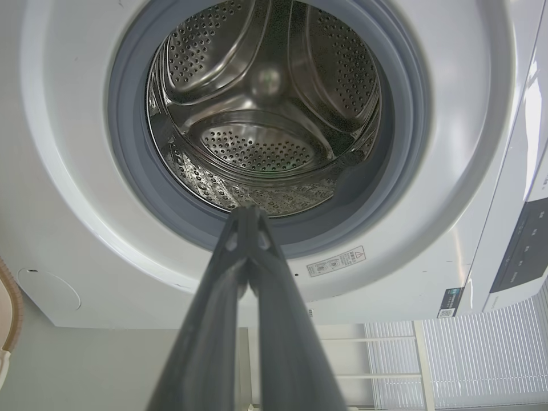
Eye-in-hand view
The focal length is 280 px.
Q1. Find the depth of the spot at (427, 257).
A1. 37.7 centimetres

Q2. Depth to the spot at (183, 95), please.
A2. 66.5 centimetres

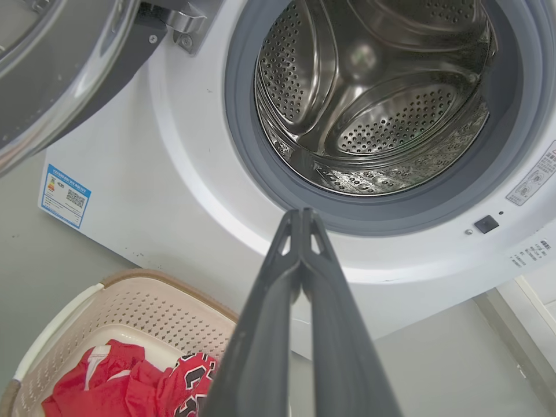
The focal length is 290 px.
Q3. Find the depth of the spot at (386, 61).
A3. 60.4 centimetres

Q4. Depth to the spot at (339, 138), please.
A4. 73.5 centimetres

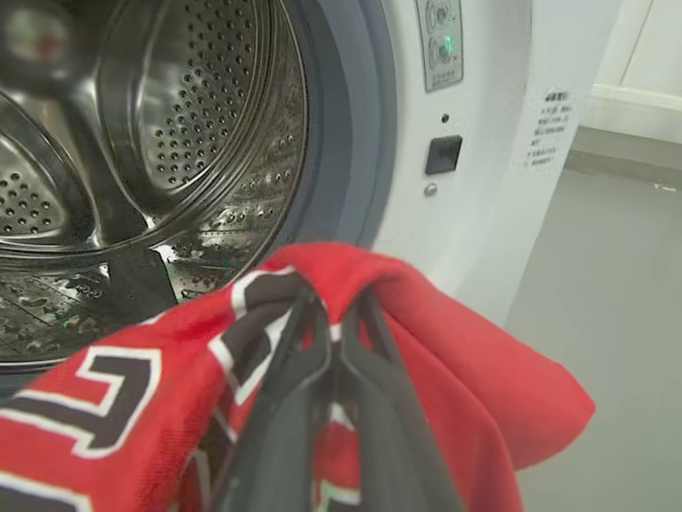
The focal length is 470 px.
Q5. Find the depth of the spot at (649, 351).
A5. 85.2 centimetres

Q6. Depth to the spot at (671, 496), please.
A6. 62.5 centimetres

